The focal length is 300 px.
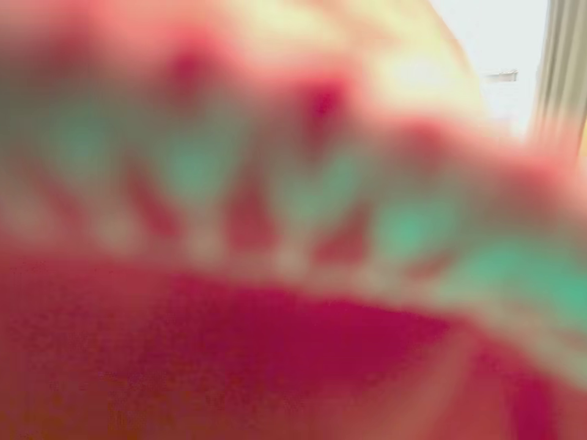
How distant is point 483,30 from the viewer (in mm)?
2997

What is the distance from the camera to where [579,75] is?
2.594m

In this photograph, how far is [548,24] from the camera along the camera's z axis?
103.35 inches

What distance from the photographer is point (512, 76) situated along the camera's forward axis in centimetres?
295.7

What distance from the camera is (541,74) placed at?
9.086 feet

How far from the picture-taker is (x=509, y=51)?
114.64 inches

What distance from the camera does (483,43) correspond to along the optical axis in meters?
3.033
